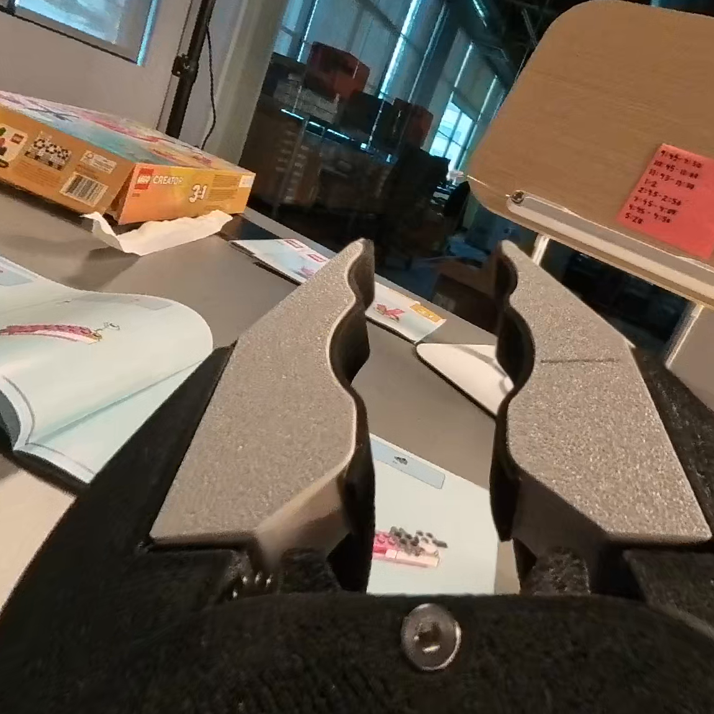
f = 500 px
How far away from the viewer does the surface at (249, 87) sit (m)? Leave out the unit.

3.449

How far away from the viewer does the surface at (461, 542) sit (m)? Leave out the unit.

0.253

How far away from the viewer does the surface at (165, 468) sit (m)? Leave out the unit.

0.080

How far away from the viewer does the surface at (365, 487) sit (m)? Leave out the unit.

0.084

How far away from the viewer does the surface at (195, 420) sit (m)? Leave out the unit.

0.087

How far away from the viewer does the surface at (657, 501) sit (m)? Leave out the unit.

0.064

